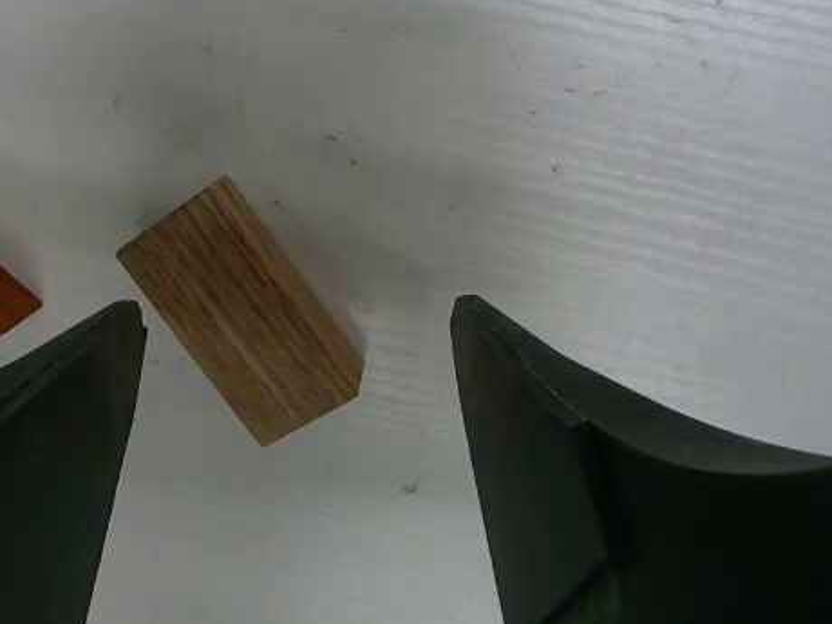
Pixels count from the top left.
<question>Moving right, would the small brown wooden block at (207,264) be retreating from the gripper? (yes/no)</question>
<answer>no</answer>
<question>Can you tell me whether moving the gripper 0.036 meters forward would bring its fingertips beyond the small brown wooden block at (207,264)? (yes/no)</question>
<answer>yes</answer>
